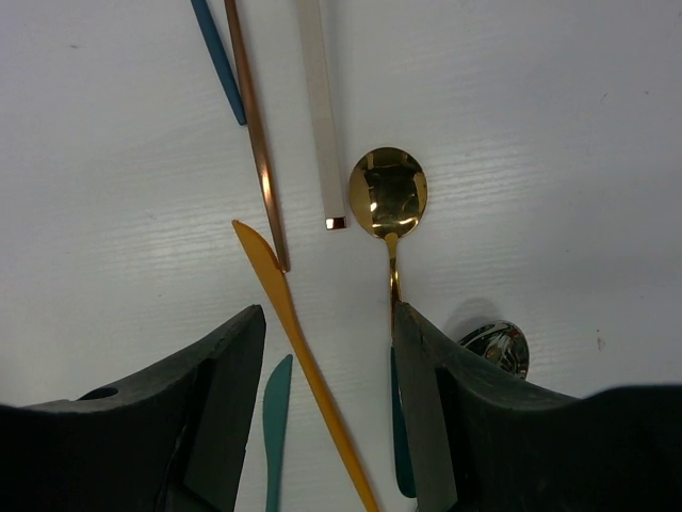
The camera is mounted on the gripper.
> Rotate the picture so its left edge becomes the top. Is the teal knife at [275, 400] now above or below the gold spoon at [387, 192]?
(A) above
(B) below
A
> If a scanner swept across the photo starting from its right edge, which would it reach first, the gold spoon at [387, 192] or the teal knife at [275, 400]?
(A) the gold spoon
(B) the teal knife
A
